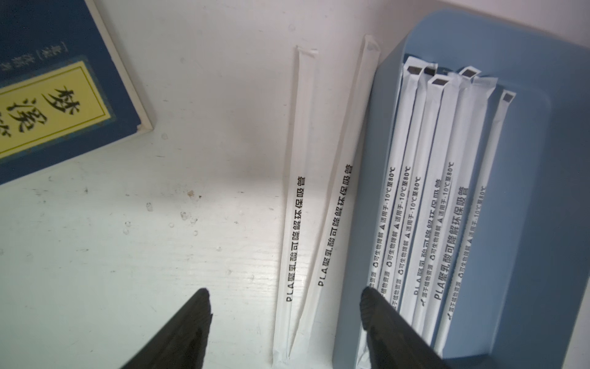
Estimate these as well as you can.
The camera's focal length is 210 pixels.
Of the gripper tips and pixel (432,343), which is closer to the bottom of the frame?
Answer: pixel (432,343)
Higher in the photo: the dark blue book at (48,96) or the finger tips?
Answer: the dark blue book at (48,96)
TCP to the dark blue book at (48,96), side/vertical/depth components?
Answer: 13.2 centimetres left, 7.7 centimetres up, 5.7 centimetres forward
